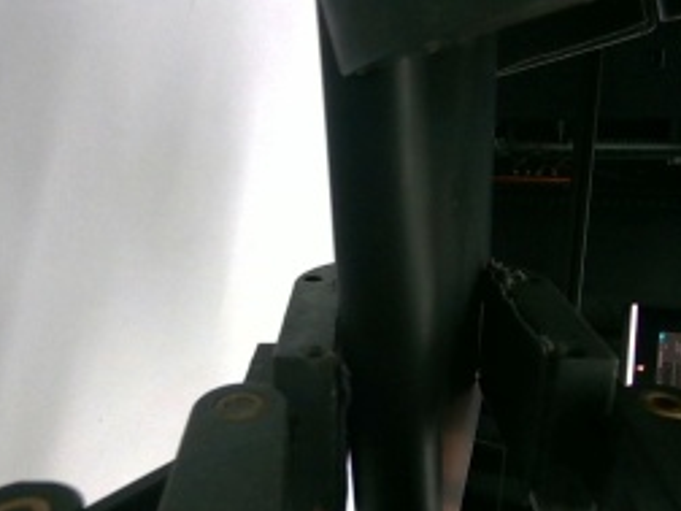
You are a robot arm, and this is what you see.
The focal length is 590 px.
1. depth of the point at (309, 120)
A: 16.7 cm B: 45.6 cm C: 27.6 cm
C: 27.6 cm
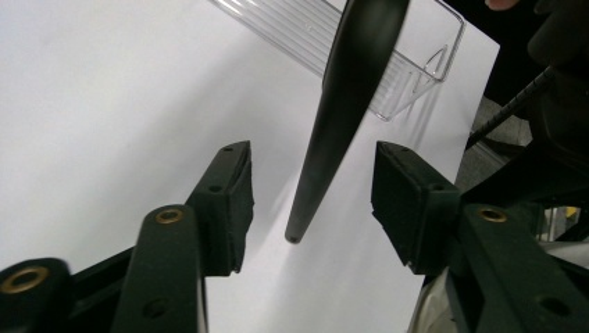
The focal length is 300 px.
2. depth of the point at (347, 203)
A: 14.2 cm B: 49.2 cm C: 26.5 cm
C: 26.5 cm
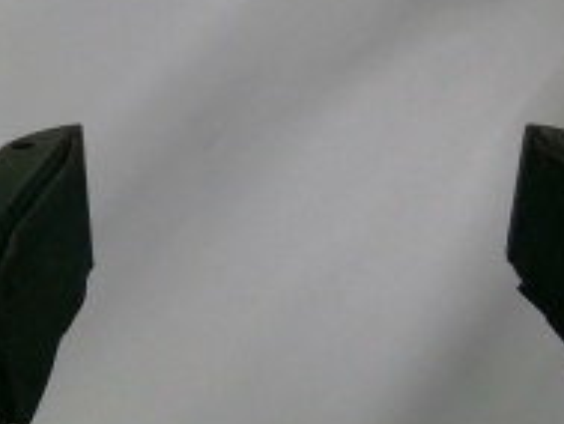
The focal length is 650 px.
3. depth of the point at (138, 46)
A: 6.6 cm B: 12.4 cm C: 23.3 cm
C: 23.3 cm
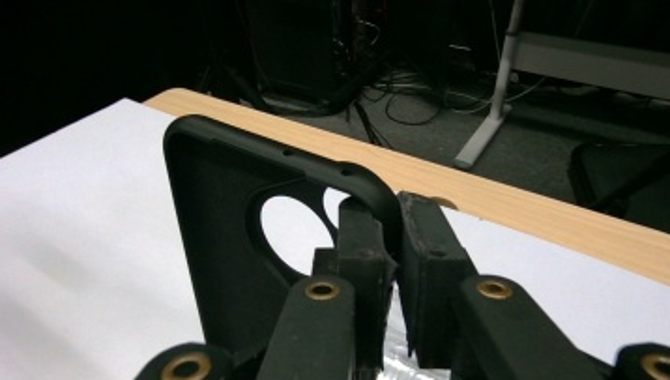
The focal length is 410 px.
4. depth of the point at (307, 315)
A: 6.4 cm B: 1.5 cm C: 3.1 cm D: 0.7 cm
A: 6.4 cm
